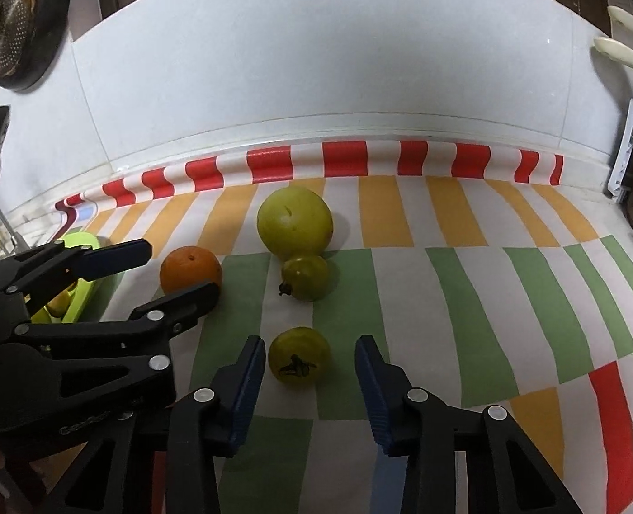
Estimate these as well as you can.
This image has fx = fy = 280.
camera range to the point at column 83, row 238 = 22.8 centimeters
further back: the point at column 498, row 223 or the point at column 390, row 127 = the point at column 390, row 127
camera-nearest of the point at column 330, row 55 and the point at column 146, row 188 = the point at column 330, row 55
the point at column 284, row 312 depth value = 16.3 centimeters
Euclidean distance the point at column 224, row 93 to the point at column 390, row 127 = 17.3 centimeters
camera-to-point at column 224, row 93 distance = 23.8 centimeters
